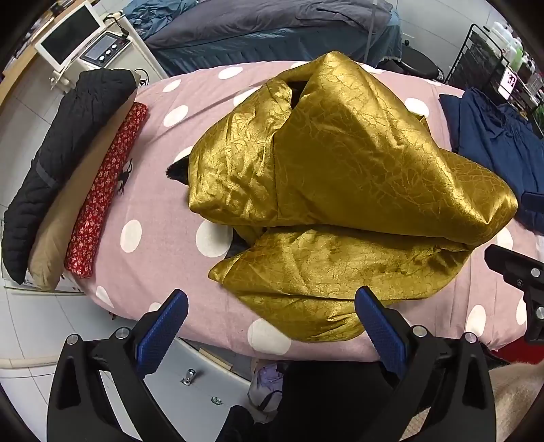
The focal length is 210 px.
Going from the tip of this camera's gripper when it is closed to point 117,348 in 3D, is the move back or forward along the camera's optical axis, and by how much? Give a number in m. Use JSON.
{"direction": "back", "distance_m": 0.076}

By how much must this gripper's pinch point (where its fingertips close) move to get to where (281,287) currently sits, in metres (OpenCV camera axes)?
(0.011, 0.033, 0.102)

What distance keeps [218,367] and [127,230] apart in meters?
0.801

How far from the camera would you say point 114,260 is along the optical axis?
1.204 ft

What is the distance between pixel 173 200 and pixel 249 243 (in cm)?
18.3

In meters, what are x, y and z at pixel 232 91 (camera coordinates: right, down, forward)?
(-0.100, -0.340, 0.431)

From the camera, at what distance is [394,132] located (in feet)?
0.410

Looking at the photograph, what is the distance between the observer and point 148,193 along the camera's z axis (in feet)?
1.288

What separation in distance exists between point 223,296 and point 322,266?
177 mm

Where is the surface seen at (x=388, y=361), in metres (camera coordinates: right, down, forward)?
(0.050, 0.058, 0.066)

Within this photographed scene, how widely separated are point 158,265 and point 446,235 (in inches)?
16.99

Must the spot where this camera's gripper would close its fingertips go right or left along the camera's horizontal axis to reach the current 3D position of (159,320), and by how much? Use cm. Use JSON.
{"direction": "left", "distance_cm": 5.2}

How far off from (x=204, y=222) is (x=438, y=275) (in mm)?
371

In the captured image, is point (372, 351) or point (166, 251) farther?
point (166, 251)

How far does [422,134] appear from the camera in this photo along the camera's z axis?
119mm

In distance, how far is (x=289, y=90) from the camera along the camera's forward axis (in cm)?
21.9

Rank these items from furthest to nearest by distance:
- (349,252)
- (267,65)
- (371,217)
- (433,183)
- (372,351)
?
1. (267,65)
2. (372,351)
3. (349,252)
4. (371,217)
5. (433,183)

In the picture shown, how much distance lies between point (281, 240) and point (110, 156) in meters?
0.463

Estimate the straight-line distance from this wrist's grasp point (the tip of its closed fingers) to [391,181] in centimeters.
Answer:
11.7

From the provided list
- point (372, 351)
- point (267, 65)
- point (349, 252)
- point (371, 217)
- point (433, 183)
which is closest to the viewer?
point (433, 183)

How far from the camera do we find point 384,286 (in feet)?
0.690

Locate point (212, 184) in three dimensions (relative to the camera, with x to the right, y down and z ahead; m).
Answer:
(-0.072, -0.053, 0.241)

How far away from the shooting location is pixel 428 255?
19.7 cm

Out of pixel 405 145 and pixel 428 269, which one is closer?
pixel 405 145

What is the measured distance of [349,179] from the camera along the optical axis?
162mm

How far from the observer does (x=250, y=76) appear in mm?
441
